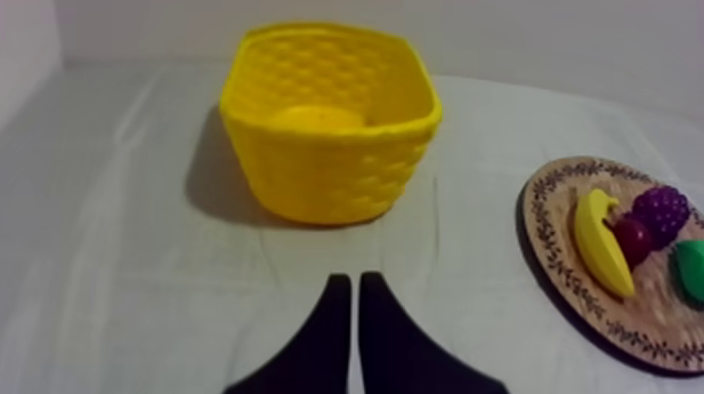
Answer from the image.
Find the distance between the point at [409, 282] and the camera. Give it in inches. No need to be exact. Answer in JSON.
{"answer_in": 15}
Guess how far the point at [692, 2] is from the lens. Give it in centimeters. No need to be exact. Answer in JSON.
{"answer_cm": 60}
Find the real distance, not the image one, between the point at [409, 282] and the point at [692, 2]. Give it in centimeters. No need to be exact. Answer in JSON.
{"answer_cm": 78}
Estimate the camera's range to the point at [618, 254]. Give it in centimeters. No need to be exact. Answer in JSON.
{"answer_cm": 37}
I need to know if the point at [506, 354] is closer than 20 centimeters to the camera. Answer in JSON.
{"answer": false}
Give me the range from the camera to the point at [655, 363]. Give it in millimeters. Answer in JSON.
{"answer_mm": 301}
